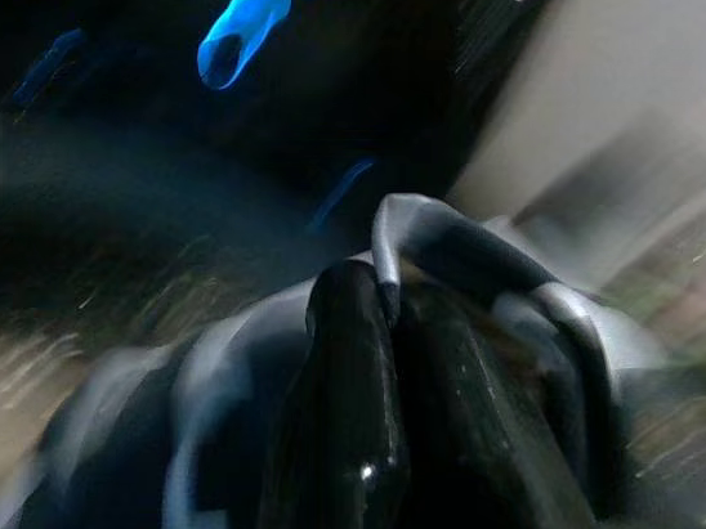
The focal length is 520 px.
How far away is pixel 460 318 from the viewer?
0.245 ft

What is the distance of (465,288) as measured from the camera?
4.35 inches

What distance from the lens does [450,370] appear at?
6.7 centimetres

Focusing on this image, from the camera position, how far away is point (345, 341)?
0.224ft

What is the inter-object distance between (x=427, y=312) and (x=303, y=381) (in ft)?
0.074

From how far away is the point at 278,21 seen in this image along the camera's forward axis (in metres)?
0.466

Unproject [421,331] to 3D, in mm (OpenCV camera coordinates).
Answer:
(10, 9, 74)

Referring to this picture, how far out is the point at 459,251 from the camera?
0.113m

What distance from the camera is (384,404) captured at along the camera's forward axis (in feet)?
0.199

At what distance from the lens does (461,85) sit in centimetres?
46.7

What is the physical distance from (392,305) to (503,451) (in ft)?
0.101

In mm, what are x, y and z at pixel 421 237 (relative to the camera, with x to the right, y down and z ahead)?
(15, -6, 113)

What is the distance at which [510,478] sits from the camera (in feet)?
0.183

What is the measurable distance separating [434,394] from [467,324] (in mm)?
13

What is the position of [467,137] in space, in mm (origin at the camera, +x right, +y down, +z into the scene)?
(107, -120, 492)
